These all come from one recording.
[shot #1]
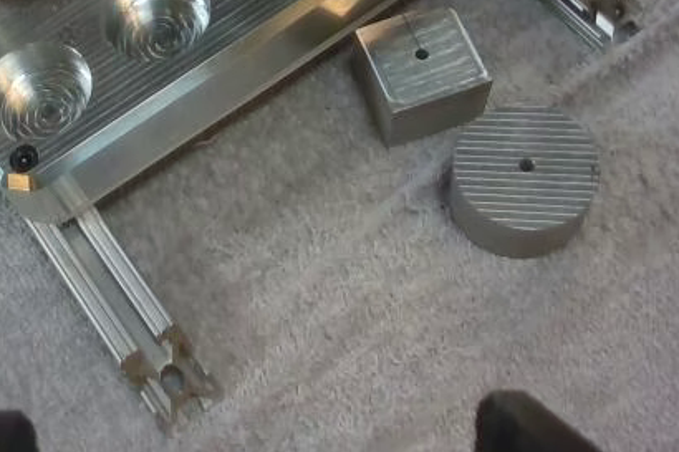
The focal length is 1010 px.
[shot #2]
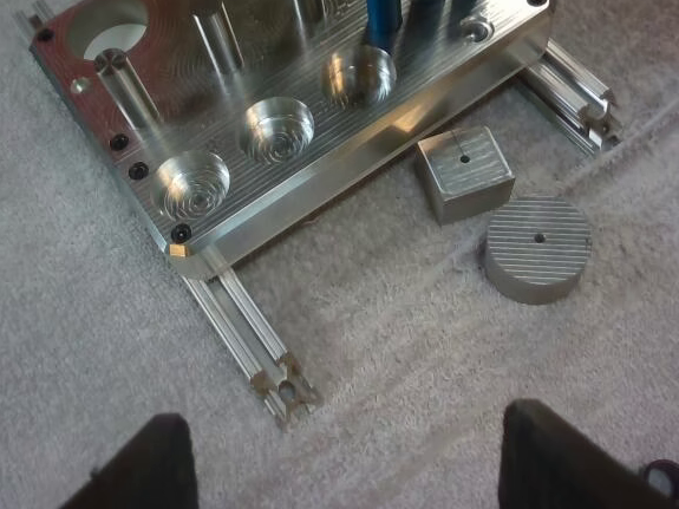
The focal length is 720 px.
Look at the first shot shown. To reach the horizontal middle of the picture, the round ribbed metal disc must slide left.
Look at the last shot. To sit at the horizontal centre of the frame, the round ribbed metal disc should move left.
